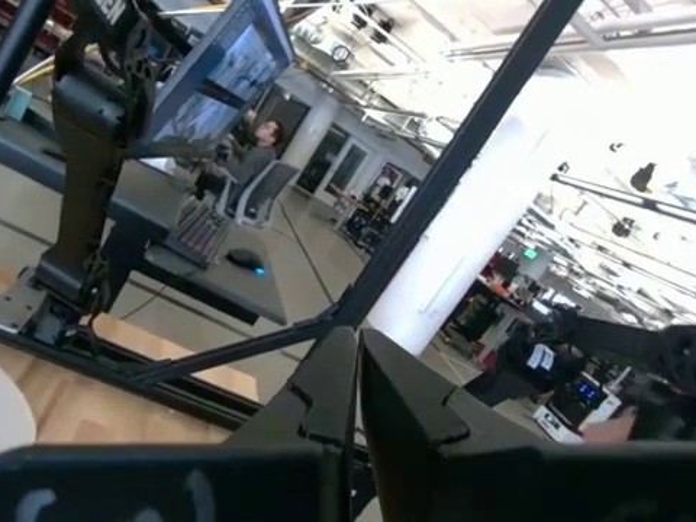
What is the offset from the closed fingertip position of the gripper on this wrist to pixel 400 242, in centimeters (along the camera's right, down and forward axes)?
(7.2, -4.6, 56.8)

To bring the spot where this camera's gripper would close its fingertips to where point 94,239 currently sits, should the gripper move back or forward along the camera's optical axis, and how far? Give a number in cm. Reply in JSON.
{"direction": "forward", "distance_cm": 42.9}

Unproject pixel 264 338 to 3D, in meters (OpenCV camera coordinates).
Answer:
(-0.124, 0.115, 0.686)

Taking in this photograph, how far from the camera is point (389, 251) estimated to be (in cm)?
67.9

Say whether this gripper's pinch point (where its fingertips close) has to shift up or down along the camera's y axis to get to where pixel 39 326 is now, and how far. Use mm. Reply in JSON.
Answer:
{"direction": "down", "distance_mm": 68}

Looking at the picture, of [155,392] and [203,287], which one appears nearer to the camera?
[155,392]

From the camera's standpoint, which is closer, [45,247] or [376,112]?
[45,247]

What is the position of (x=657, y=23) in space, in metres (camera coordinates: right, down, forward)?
(1.793, -1.379, 2.853)

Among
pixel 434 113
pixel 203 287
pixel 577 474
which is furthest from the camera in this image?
pixel 434 113

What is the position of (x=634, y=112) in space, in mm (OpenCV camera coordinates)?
(2309, -1203, 3956)

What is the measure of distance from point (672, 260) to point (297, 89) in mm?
4096

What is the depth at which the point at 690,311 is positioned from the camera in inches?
192.97

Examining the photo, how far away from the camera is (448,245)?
399.6 centimetres

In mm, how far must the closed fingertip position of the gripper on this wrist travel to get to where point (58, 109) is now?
445

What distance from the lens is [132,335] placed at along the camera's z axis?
2.474 feet

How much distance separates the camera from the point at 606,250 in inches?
202.50

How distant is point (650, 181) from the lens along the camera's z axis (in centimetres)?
440.8

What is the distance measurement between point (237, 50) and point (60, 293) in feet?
2.006

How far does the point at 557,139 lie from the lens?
3840mm

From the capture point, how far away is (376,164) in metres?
5.026

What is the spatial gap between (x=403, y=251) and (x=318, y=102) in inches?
178.01

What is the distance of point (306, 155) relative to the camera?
16.404 feet

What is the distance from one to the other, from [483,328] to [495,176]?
218.2cm

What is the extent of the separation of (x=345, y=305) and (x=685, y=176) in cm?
467.0

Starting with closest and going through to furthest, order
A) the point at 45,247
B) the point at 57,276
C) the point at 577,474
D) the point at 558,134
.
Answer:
1. the point at 577,474
2. the point at 57,276
3. the point at 45,247
4. the point at 558,134

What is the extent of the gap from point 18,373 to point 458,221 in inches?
145.16

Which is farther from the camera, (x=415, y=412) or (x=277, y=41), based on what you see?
(x=277, y=41)
